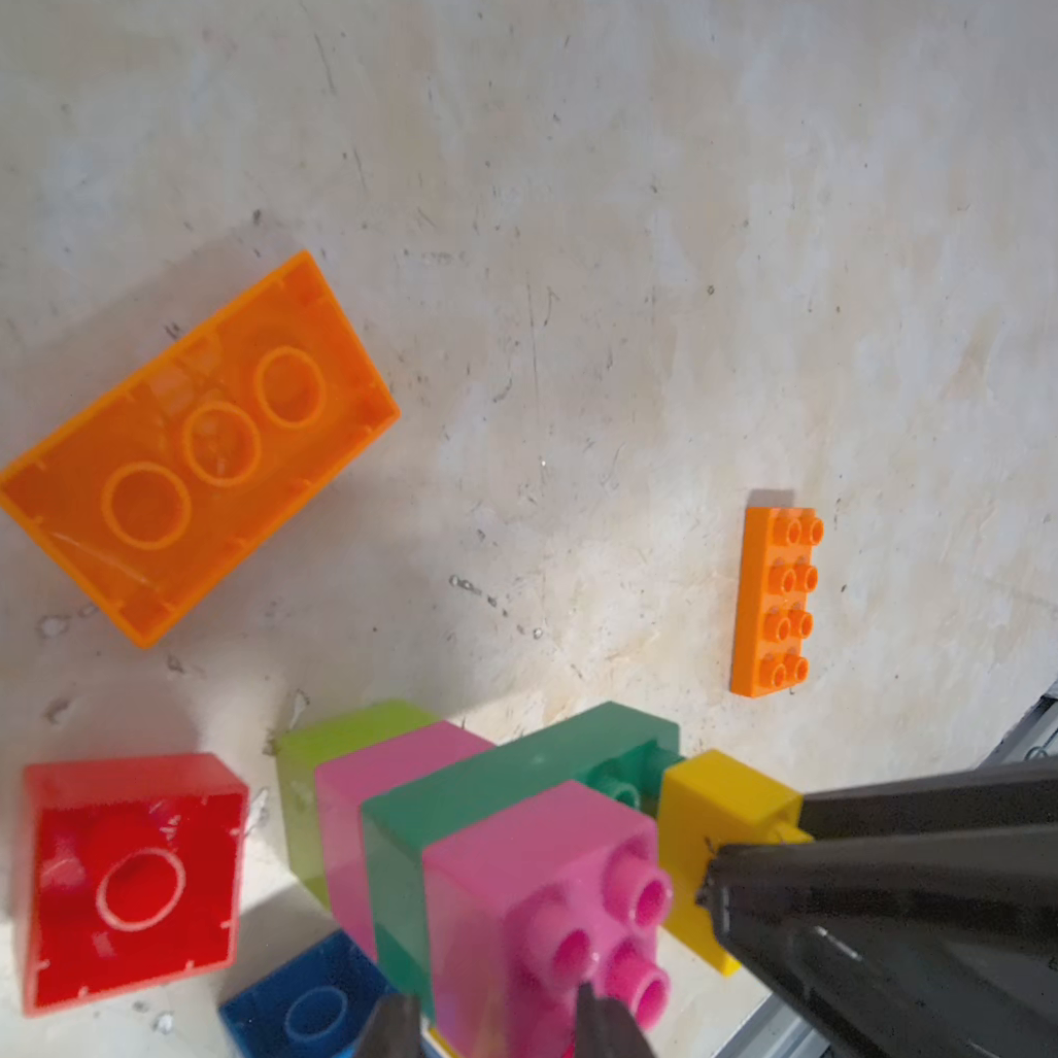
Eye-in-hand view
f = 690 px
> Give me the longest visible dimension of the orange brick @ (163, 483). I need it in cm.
About 6.1 centimetres
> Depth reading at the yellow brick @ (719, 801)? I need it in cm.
About 11.7 centimetres
